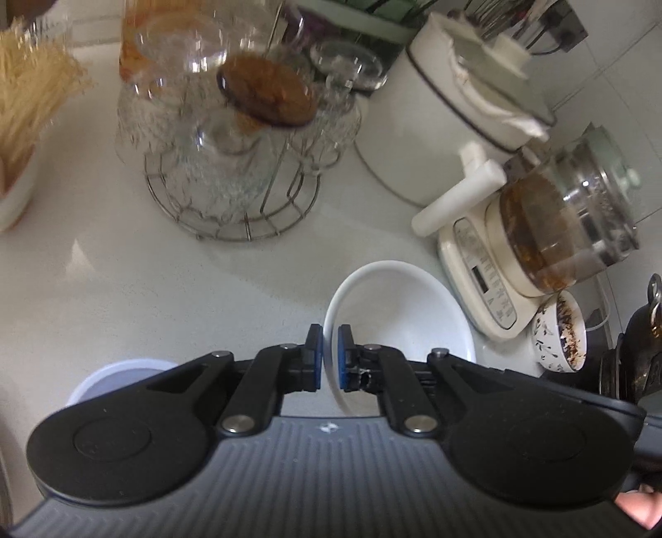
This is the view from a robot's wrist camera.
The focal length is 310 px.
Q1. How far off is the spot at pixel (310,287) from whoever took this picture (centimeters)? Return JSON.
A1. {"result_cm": 26.1}

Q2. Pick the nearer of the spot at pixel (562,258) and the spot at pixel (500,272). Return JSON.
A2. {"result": "spot at pixel (562,258)"}

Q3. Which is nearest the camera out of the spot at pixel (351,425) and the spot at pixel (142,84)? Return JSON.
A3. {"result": "spot at pixel (351,425)"}

